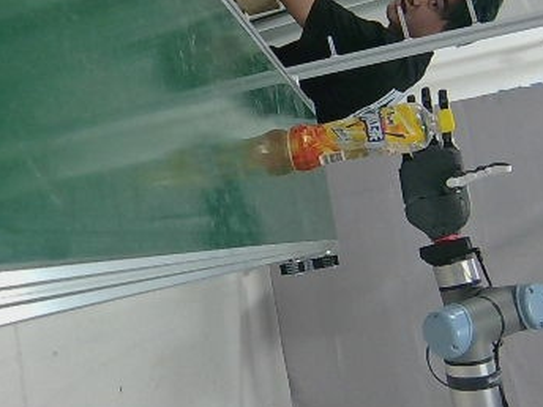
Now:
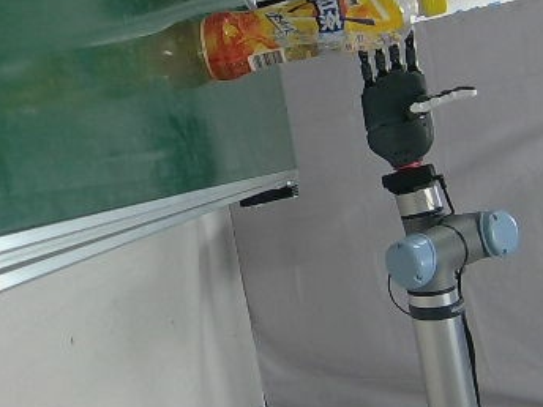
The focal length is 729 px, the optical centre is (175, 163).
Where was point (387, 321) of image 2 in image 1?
[427, 395]
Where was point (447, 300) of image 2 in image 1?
[484, 371]
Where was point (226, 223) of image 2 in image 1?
[267, 291]
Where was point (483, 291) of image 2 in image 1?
[525, 367]
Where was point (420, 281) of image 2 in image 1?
[457, 351]
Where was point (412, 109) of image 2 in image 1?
[449, 184]
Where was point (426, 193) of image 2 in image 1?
[464, 265]
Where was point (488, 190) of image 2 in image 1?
[527, 265]
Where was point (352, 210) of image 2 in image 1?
[392, 282]
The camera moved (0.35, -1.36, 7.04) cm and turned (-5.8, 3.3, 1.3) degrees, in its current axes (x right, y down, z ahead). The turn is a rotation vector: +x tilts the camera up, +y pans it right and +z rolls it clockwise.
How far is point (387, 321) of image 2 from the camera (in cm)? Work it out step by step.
In image 1: (427, 395)
Lens distortion: small
Without the rotation = (427, 395) rotated by (5.8, -3.3, -1.3) degrees = (379, 308)
Disparity in y = 308 - 321 = -13 px
Pixels from centre = 308 - 163 = 145 px
Depth = (focal length * move down - pixels from centre * move ahead) / disparity = (729 * (-1.36) - 145 * 7.04) / (-13) = (-991.44 - 1020.8) / (-13) = -2012.24 / (-13) = 154.8 cm
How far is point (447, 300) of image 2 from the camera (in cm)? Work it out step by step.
In image 1: (484, 371)
Lens distortion: small
Without the rotation = (484, 371) rotated by (5.8, -3.3, -1.3) degrees = (433, 283)
Disparity in y = 283 - 300 = -17 px
Pixels from centre = 283 - 163 = 120 px
Depth = (focal length * move down - pixels from centre * move ahead) / disparity = (729 * (-1.36) - 120 * 7.04) / (-17) = (-991.44 - 844.8) / (-17) = -1836.24 / (-17) = 108.0 cm
